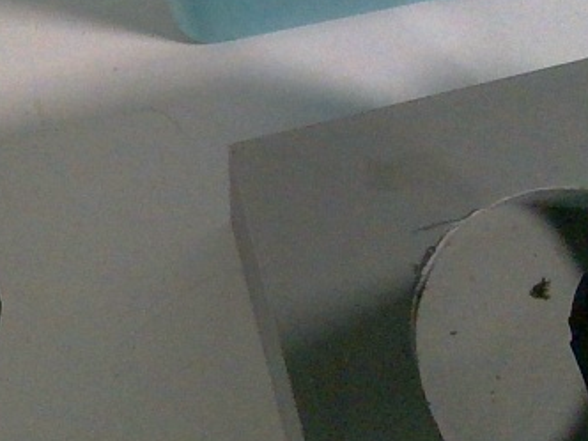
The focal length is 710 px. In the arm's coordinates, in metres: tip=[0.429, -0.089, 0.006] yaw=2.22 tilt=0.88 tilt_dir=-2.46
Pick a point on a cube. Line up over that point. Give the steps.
Cube: pixel (349, 225)
Going straight down, the gripper lands at: (265, 286)
Error right in the image ≈ 0.014 m
Error up in the image ≈ 0.010 m
Image right, in the arm's axes = (cos(yaw), sin(yaw)) = (cos(2.22), sin(2.22)) = (-0.605, 0.797)
Image up, in the arm's axes = (-sin(yaw), cos(yaw)) = (-0.797, -0.605)
Move = error right × image right + error up × image up = 0.014 × (-0.605, 0.797) + 0.010 × (-0.797, -0.605) = (-0.016, 0.005) m
Target = tip + move = (0.429, -0.089) + (-0.016, 0.005) = (0.413, -0.084) m
Length of the move = √((-0.016)² + 0.005²) = 0.017 m
Lined up before moving (within 0.02 m)? 0.017 < 0.02, so yes
